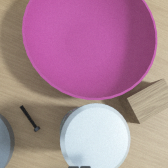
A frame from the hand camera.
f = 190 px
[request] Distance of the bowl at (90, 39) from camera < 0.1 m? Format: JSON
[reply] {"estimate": false}
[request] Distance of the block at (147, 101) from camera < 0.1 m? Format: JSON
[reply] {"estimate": false}
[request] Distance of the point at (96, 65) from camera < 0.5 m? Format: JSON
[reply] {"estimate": true}
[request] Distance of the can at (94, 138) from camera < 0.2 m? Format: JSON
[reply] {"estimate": true}
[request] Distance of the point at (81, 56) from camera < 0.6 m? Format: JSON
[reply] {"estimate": true}
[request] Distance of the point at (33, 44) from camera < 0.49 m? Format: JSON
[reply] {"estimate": true}
